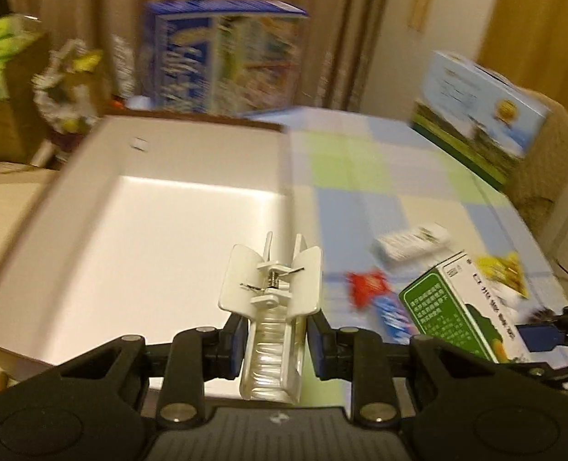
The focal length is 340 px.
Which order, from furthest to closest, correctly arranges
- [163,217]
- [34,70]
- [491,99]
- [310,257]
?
[34,70], [491,99], [163,217], [310,257]

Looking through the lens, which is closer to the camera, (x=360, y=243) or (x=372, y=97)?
(x=360, y=243)

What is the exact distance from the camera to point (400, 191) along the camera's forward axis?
21.89 inches

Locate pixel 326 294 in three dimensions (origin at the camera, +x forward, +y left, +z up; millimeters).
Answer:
(390, -50, -74)

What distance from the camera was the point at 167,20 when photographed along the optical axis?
41.8cm

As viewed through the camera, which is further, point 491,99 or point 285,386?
point 491,99

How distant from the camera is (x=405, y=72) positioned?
1.06 meters

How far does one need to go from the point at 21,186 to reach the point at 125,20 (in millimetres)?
942

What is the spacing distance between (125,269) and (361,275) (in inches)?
10.80

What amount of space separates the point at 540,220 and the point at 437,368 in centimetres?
116.7

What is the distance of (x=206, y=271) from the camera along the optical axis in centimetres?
38.0

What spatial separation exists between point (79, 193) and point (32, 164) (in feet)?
2.82

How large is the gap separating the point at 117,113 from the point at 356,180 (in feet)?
1.26

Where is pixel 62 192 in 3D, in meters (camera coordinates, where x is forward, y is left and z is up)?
(0.308, 0.237, 0.041)

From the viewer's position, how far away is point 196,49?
48.1cm

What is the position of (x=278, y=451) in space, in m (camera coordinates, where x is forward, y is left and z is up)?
(0.049, 0.001, -0.038)

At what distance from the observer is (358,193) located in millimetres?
532

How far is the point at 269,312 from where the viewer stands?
0.14m

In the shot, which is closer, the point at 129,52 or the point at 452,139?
the point at 452,139

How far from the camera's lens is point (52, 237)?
29.7 cm

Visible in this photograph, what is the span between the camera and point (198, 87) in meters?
0.54

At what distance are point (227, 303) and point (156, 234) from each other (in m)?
0.31

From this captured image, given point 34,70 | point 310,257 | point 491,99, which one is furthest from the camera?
point 34,70
